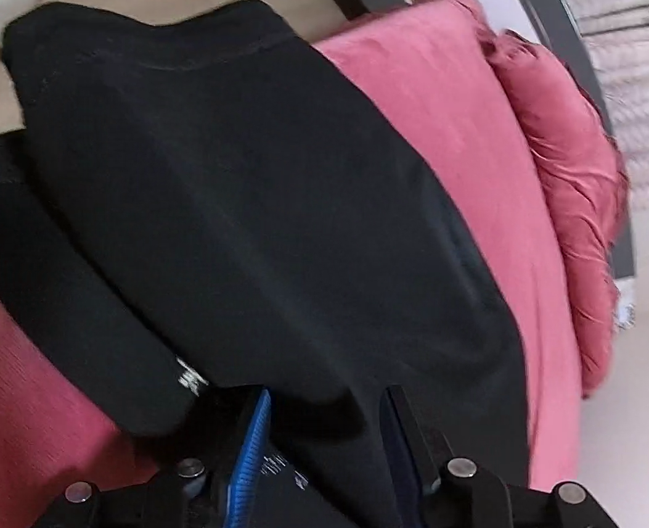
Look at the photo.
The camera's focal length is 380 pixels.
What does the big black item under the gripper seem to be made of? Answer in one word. Fabric
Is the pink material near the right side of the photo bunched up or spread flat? Bunched up
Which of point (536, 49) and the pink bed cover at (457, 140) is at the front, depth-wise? The pink bed cover at (457, 140)
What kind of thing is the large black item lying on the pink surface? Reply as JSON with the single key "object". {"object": "garment"}
